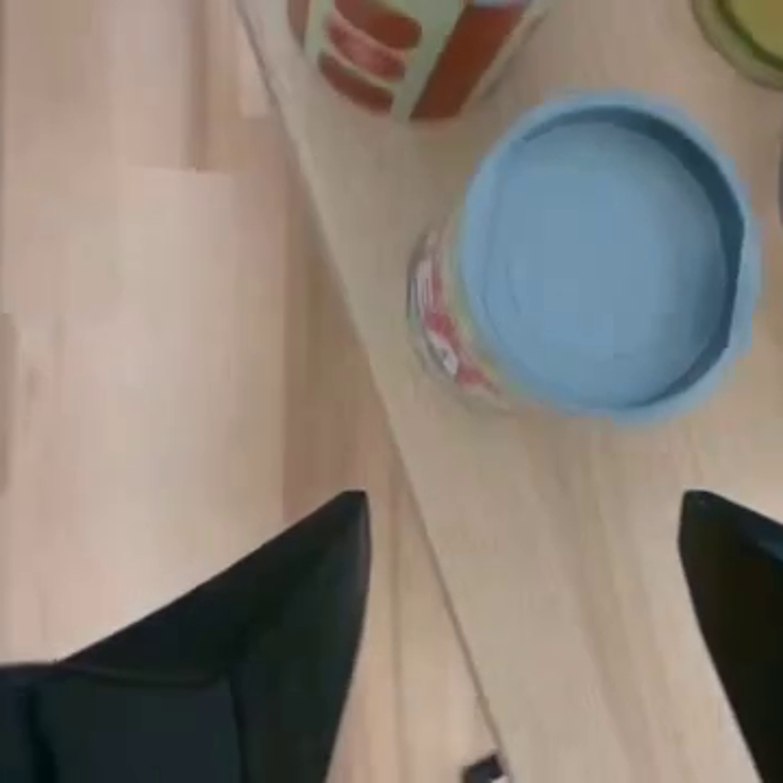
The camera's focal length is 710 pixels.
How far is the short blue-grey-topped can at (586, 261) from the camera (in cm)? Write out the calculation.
Physical size ≈ 6.1 cm
Opposite edges: (569, 415), (606, 95)
Size in pixels = √((606 − 569)² + (415 − 95)²) = 322 px
Distance = focal length × physical size ÷ size in pixels = 710 × 6.1 ÷ 322 = 13.5 cm
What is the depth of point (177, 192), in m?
0.305
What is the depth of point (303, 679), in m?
0.073
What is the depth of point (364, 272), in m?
0.179
